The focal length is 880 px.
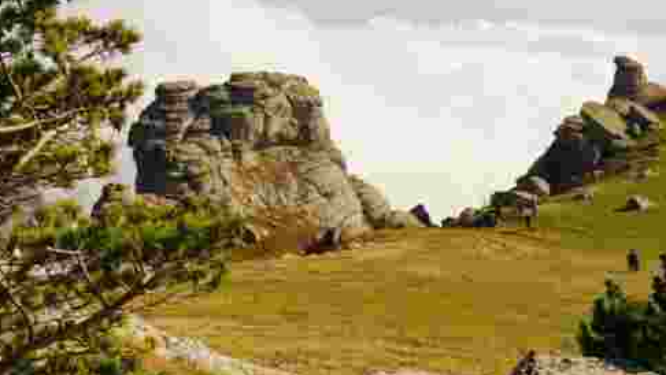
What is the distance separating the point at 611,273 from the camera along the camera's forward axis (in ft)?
268

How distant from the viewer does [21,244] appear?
42.2 ft

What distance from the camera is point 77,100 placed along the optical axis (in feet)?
46.4

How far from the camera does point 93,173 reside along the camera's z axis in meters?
14.3

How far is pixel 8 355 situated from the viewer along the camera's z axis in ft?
43.1

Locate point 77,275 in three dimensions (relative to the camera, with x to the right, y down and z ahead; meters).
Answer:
(-3.89, 1.34, 13.35)

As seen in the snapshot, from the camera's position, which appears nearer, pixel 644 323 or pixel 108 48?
pixel 108 48

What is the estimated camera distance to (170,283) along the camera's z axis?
13.0 metres

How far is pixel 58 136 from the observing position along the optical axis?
574 inches

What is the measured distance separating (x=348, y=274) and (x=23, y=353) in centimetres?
6490

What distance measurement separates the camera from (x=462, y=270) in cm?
7973

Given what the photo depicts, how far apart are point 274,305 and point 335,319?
659 centimetres

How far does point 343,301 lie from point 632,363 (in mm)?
36421

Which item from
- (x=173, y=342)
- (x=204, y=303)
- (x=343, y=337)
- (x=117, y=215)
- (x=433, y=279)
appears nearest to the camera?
(x=117, y=215)

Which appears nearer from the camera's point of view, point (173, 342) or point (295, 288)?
point (173, 342)

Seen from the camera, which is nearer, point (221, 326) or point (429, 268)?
point (221, 326)

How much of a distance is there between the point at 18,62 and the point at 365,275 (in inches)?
2520

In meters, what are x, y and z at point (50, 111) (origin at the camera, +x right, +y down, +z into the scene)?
(-4.65, -1.25, 14.28)

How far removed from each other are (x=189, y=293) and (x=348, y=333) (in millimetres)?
38568

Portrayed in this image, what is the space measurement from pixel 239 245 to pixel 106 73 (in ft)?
11.7

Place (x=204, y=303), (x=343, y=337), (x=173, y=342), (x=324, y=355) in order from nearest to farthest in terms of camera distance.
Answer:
1. (x=173, y=342)
2. (x=324, y=355)
3. (x=343, y=337)
4. (x=204, y=303)

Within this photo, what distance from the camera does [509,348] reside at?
161 feet

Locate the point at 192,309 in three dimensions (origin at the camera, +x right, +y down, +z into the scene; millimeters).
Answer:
(-9606, 8336, 60286)
